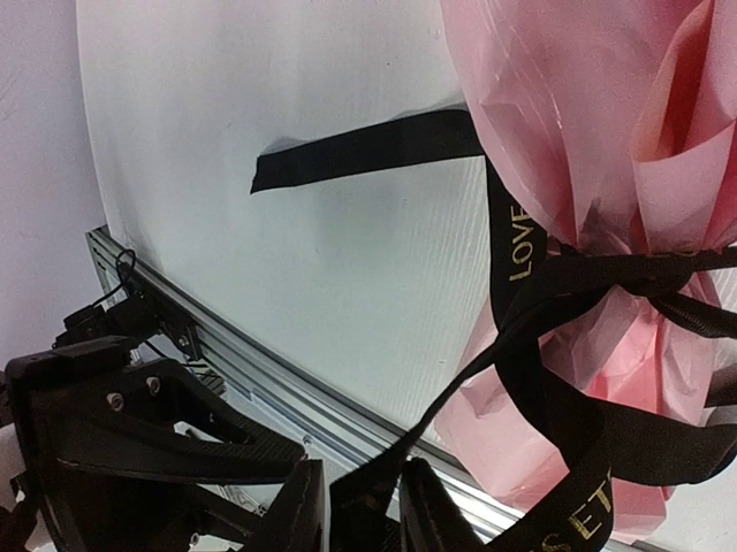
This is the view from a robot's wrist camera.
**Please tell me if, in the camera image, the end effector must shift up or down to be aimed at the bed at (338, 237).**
I don't see the bed anywhere in the frame.

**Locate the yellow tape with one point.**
I can't see the yellow tape here.

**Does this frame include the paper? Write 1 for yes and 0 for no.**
1

